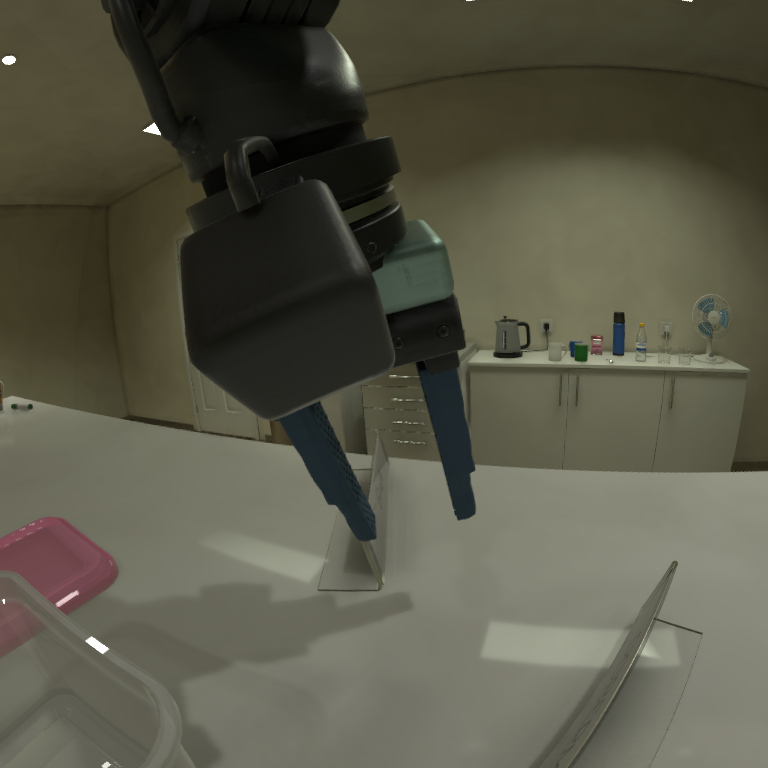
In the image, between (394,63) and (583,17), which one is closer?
(583,17)

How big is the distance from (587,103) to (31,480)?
307.9cm

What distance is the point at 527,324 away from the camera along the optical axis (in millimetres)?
2184

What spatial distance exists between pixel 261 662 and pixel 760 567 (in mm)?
362

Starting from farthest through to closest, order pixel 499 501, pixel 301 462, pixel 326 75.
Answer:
pixel 301 462, pixel 499 501, pixel 326 75

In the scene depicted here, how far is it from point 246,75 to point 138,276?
15.590ft

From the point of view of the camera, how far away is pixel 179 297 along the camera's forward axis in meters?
3.532

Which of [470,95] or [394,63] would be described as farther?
[470,95]

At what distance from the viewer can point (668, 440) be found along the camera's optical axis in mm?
1819

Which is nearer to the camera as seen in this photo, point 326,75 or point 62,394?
point 326,75

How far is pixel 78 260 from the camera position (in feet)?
11.652

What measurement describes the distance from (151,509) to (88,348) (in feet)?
15.781

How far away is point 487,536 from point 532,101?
2774 mm

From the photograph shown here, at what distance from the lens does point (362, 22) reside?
59.23 inches

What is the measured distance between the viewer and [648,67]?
5.253 ft

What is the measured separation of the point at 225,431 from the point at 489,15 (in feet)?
13.094

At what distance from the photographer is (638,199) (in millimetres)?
1936

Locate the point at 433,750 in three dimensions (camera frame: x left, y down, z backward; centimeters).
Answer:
(-2.3, 17.1, -12.7)

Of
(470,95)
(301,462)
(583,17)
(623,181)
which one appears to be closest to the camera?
(301,462)

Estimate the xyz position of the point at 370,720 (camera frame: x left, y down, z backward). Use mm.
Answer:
(7, 169, -147)

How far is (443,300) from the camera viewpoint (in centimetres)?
12.0

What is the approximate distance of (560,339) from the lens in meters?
2.362

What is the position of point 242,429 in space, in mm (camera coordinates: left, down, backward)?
(1354, 436, -3598)
